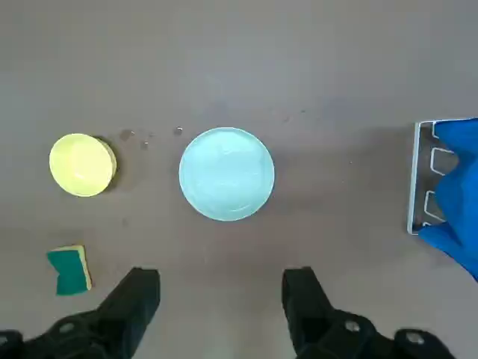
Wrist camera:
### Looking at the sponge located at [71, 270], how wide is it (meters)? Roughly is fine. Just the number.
0.07

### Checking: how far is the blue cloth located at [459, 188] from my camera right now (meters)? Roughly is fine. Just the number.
0.43

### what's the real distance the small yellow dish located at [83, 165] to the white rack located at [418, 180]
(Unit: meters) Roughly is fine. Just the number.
0.66

